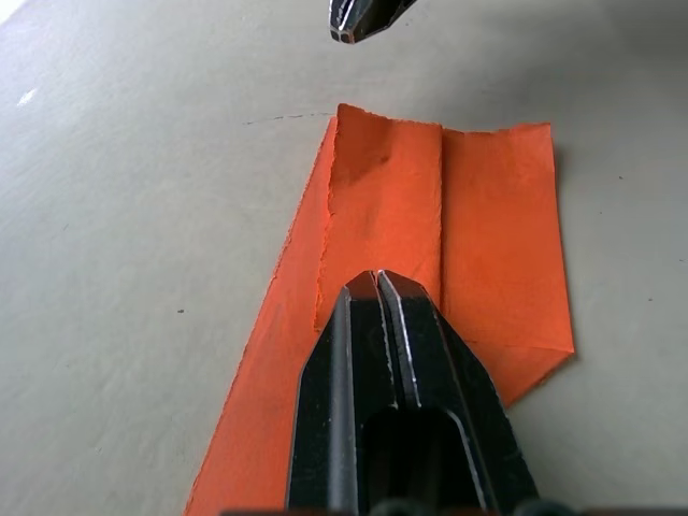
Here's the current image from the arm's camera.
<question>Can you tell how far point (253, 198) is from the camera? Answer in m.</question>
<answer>0.125 m.</answer>
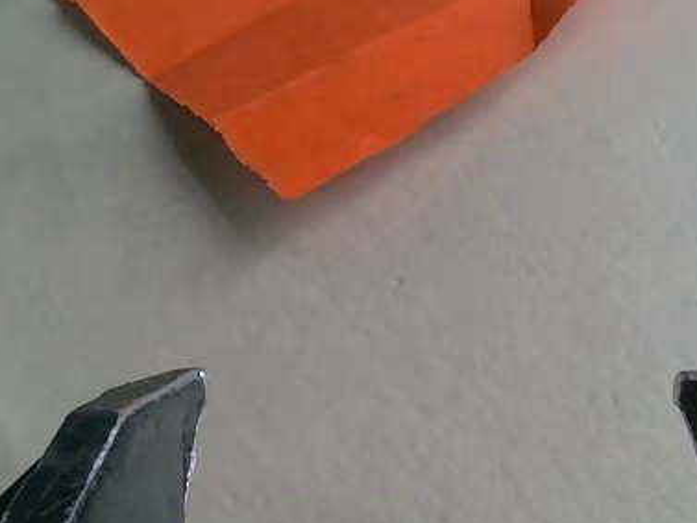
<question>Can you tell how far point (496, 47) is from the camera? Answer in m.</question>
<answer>0.196 m.</answer>
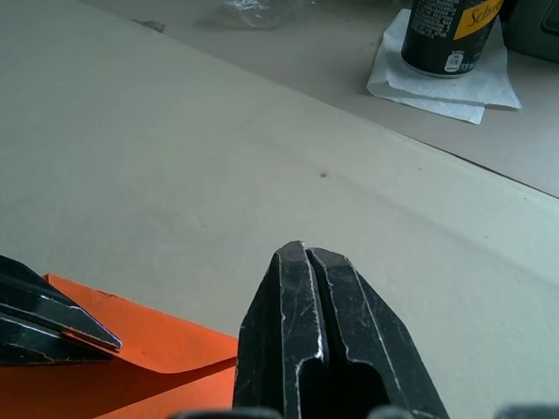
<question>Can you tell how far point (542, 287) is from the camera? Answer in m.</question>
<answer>0.158 m.</answer>
